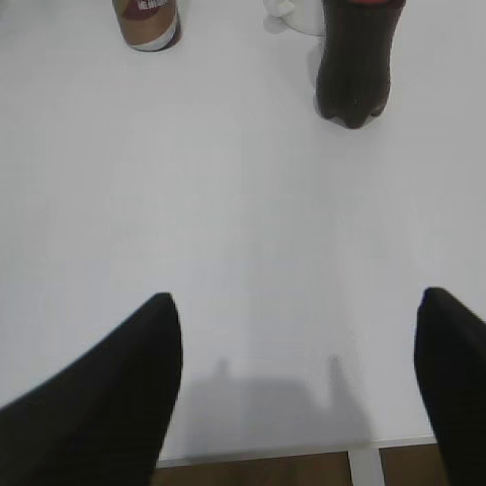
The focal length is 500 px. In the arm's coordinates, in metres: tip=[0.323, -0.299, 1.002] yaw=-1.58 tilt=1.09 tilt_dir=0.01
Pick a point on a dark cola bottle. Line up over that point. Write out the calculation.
Dark cola bottle: at (357, 63)
Spot straight below the gripper: (311, 481)
Offset right in the picture: about 0.041 m
Offset up in the picture: about 0.255 m
Picture right, in the arm's axes = (cos(yaw), sin(yaw)) = (cos(-1.58), sin(-1.58)) = (-0.009, -1.000)
Picture up, in the arm's axes = (-sin(yaw), cos(yaw)) = (1.000, -0.009)
Move = offset right * picture right + offset up * picture up = 0.041 * (-0.009, -1.000) + 0.255 * (1.000, -0.009) = (0.255, -0.043) m
Goal = tip + move = (0.323, -0.299) + (0.255, -0.043) = (0.578, -0.342) m
Distance to move = sqrt(0.255^2 + (-0.043)^2) = 0.259 m
Lined up before moving (within 0.02 m)? 0.259 >= 0.02, so no
